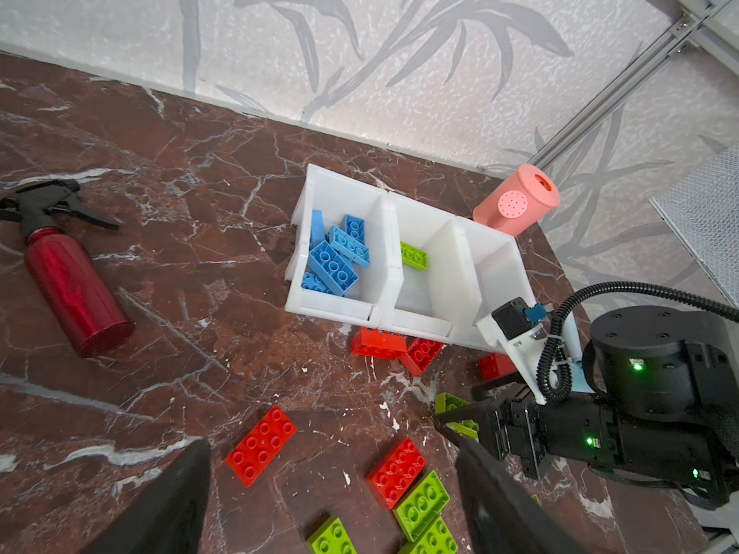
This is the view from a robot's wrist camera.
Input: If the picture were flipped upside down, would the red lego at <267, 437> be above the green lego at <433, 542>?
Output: No.
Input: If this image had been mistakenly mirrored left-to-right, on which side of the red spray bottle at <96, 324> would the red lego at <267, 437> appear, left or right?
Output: Left.
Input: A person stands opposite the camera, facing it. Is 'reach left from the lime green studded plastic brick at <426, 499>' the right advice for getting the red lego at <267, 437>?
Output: No.
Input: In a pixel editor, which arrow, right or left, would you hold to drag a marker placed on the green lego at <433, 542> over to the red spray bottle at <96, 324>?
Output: Left.
